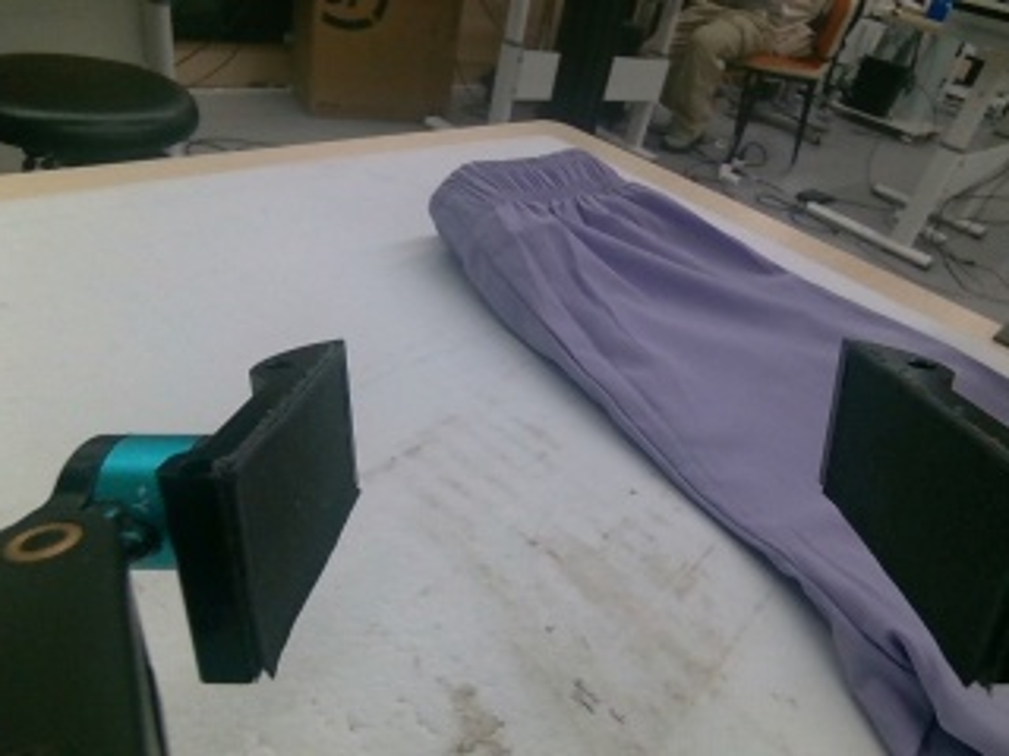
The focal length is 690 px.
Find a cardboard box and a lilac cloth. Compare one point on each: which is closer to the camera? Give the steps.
Cardboard box: at (373, 48), depth ≈ 235.5 cm
Lilac cloth: at (695, 338), depth ≈ 32.0 cm
Depths: 32.0 < 235.5
Answer: lilac cloth
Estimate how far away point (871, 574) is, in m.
0.232
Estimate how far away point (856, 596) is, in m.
0.215
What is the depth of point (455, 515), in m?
0.222
